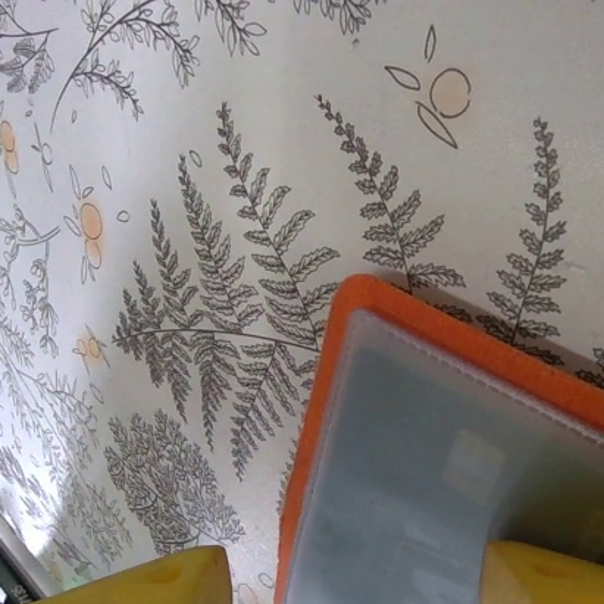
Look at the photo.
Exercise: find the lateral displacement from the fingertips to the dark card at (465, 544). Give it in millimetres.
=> 19 to the right
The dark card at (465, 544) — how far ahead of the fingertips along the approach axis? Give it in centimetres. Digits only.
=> 0.5
